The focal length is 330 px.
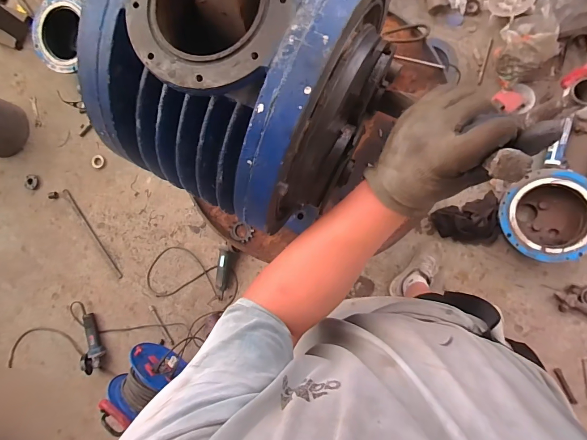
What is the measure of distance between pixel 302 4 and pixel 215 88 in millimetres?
107

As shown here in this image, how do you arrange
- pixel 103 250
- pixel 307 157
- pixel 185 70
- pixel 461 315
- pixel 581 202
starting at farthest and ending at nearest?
pixel 103 250, pixel 581 202, pixel 461 315, pixel 307 157, pixel 185 70

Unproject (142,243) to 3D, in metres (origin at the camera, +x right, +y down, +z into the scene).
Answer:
(-0.775, 0.120, 1.658)

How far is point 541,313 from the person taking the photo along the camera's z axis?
1.451 metres

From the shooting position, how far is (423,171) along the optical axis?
0.302 metres

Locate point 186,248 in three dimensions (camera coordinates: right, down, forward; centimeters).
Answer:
(-54.5, 14.5, 164.9)

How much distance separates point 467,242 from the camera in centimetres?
146.1

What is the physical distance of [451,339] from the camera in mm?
409

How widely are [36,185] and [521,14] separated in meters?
2.408

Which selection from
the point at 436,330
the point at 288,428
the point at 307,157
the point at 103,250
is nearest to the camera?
the point at 288,428

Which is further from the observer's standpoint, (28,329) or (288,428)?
(28,329)

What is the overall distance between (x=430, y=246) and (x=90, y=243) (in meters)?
1.661

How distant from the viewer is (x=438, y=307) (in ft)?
1.638

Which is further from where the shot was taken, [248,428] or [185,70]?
[185,70]

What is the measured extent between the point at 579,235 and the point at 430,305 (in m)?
1.256

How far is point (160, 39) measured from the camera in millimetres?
318

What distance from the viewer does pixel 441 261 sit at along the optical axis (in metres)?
1.486

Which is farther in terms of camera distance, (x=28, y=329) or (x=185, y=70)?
(x=28, y=329)

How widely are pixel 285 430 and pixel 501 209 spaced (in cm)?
145.1

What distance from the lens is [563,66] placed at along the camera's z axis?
5.004 ft

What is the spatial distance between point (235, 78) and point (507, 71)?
151.0 cm

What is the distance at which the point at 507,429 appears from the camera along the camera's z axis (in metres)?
0.288

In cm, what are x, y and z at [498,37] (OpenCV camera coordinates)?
(86.8, -78.3, 151.0)
